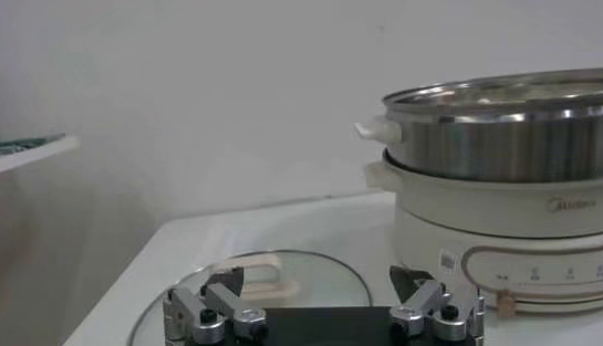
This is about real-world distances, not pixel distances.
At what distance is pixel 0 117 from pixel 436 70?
2.864 ft

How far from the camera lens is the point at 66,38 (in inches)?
27.06

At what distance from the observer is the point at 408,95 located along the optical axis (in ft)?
1.711

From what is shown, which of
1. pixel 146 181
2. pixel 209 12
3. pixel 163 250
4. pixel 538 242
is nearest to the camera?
pixel 538 242

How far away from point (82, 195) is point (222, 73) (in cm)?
40.2

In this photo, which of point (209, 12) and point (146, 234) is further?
point (146, 234)

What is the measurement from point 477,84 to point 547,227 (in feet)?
0.927

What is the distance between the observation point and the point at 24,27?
2.232 feet

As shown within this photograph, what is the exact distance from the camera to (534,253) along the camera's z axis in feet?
1.101

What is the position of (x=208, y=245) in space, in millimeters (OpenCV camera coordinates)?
(-163, 128, 630)

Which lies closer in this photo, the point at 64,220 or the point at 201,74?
the point at 201,74

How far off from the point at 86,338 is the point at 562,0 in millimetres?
951

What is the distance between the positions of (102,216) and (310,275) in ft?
1.760

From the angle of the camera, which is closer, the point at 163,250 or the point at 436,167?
the point at 436,167

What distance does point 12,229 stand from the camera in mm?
785

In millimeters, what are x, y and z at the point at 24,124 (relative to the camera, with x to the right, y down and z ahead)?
(-559, -98, 727)

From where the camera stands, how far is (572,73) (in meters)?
0.490

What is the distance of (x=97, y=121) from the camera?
0.729 meters

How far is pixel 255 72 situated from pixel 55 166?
462 mm

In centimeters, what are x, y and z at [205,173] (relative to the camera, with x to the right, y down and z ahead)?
(-20.3, 0.1, 76.4)

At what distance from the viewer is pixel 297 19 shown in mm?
689

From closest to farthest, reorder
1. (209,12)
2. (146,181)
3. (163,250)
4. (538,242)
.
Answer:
(538,242) < (163,250) < (209,12) < (146,181)

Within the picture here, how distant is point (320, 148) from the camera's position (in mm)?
755
